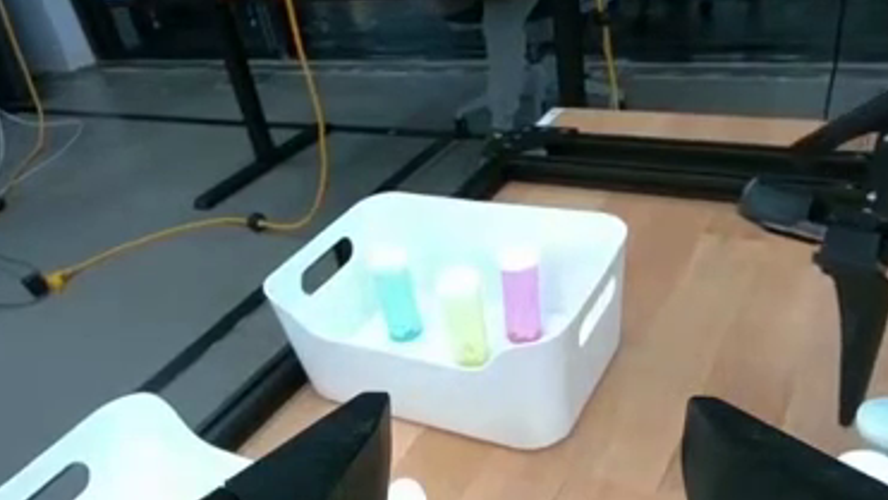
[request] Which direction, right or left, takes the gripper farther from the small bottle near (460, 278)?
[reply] right
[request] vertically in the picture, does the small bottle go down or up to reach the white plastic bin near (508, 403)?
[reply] down
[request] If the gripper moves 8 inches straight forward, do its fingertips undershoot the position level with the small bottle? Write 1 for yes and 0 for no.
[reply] 1
